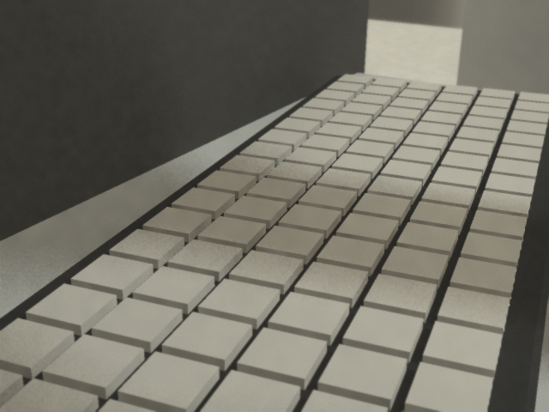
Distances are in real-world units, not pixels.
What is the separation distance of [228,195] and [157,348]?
0.09 m

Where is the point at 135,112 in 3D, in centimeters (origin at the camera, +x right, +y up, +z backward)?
(-5.7, 3.9, -31.8)

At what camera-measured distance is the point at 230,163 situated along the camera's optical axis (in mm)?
294

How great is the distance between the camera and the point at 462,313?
0.19 m

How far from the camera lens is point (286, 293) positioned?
0.21 metres

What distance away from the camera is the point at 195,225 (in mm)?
241

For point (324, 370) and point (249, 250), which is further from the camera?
point (249, 250)

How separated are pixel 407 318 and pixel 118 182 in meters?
0.16

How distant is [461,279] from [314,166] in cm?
9.9

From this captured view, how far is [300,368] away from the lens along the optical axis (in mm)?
171

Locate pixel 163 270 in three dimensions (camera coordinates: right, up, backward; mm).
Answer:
(-31, -18, -213)

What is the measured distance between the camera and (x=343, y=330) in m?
0.19

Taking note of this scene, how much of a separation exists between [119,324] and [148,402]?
31 mm

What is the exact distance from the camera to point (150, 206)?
29.8 cm

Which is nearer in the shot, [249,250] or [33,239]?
[249,250]

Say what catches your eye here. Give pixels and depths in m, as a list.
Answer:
- keyboard (316, 269): 0.214 m

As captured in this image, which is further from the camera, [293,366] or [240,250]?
[240,250]

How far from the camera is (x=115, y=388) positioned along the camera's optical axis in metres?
0.17
